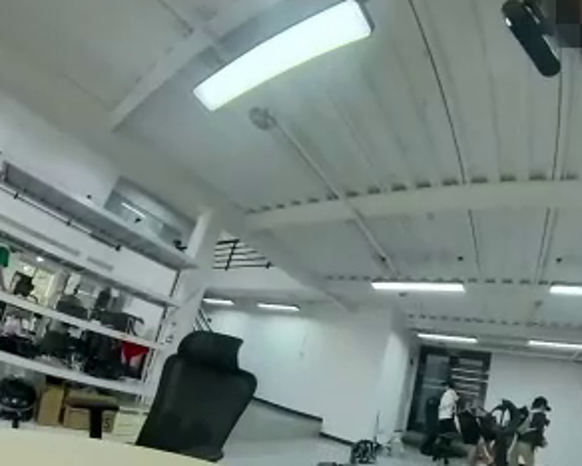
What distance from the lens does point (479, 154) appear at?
6.876 feet

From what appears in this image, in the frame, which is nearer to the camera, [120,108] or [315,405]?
[120,108]

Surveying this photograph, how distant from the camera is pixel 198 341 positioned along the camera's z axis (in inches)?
52.60

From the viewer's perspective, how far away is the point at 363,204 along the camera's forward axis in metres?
2.953

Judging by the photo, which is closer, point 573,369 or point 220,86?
point 220,86

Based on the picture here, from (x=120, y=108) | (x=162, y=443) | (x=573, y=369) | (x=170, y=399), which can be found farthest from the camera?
(x=573, y=369)

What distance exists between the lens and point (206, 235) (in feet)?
11.577

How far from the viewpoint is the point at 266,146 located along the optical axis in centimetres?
284.3

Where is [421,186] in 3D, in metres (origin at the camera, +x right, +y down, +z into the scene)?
(1.163, -0.464, 2.641)

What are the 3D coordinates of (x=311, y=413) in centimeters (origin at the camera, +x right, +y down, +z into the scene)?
(32.7, 327.9, 482.5)

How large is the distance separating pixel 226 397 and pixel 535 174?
2645 mm

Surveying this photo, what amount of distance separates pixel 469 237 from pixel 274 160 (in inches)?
86.84

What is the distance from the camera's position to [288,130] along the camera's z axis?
2579 mm

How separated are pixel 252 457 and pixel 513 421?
9.772ft

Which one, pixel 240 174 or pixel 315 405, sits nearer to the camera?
pixel 240 174

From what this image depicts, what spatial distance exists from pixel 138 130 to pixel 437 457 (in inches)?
206.99

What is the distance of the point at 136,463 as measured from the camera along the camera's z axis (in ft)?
1.815

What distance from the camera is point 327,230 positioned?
149.68 inches

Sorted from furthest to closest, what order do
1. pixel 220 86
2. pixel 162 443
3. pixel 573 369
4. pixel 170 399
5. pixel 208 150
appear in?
pixel 573 369, pixel 208 150, pixel 220 86, pixel 170 399, pixel 162 443

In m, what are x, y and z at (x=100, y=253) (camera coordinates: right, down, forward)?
(-4.712, 0.313, 7.051)

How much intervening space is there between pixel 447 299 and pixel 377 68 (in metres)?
4.064

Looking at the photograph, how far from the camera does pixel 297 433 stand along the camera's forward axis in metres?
4.373

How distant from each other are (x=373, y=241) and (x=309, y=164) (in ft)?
4.120
